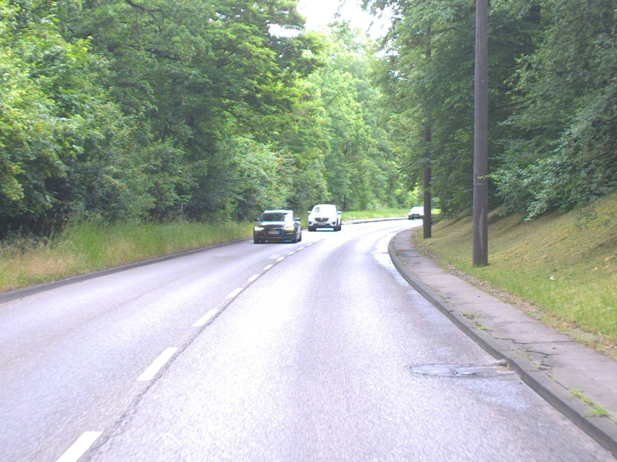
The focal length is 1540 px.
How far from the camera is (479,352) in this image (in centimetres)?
1663

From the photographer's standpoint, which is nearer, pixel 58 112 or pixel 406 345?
pixel 406 345

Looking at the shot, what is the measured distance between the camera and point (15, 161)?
2759cm

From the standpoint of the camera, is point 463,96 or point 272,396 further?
point 463,96

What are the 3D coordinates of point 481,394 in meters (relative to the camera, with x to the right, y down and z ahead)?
(1.43, 1.35, 12.75)

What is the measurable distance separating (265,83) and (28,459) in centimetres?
5329

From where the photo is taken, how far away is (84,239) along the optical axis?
34401mm

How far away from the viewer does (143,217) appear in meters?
50.1

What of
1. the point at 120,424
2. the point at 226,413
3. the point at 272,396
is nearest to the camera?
the point at 120,424

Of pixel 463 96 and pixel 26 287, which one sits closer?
pixel 26 287

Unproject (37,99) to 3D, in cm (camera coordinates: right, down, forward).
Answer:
(-497, -239, 2824)

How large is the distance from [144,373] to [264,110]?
59718 millimetres

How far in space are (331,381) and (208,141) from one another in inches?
2183

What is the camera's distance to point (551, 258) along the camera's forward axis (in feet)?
102

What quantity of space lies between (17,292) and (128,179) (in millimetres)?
17575

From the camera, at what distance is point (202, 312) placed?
22102mm

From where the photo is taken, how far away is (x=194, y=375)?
14.1m

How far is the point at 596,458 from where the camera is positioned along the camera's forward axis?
31.4 feet

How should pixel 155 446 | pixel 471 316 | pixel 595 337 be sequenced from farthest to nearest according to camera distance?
pixel 471 316 → pixel 595 337 → pixel 155 446

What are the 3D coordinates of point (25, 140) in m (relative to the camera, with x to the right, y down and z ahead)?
(-5.03, -1.59, 27.40)

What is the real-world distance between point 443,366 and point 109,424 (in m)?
5.00

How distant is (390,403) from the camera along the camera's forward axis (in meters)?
12.1

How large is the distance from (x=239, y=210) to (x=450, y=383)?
60098mm
